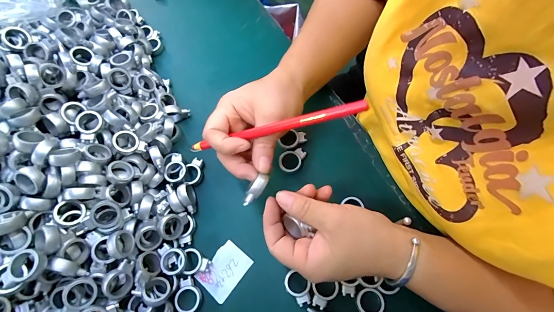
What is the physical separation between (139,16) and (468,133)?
45.6 centimetres

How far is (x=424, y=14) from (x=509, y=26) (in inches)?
2.31

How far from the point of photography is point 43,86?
308 millimetres

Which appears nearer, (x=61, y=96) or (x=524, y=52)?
(x=524, y=52)

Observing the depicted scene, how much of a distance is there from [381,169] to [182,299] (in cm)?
25.5

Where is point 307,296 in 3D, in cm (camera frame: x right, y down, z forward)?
(3.0, 13.8, 28.2)

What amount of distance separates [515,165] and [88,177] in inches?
14.06

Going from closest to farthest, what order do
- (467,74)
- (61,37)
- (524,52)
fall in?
(524,52) < (467,74) < (61,37)

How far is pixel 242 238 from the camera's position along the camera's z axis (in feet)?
1.03

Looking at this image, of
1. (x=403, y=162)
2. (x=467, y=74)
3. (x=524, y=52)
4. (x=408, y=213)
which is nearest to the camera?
(x=524, y=52)

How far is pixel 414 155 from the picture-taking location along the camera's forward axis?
0.823ft

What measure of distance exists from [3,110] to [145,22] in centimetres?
22.8

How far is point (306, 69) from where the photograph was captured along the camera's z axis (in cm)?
29.5

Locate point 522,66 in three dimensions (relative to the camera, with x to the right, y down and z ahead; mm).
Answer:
(143, -52, 167)

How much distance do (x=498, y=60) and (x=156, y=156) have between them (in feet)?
1.04

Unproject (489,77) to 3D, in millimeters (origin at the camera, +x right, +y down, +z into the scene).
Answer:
(137, -51, 185)

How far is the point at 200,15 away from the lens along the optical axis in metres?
0.44

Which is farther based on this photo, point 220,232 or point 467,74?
point 220,232

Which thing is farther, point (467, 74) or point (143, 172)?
point (143, 172)

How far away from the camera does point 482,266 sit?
0.732 feet

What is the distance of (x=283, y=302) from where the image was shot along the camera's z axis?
0.29m

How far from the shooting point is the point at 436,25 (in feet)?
0.67

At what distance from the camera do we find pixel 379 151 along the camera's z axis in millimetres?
338
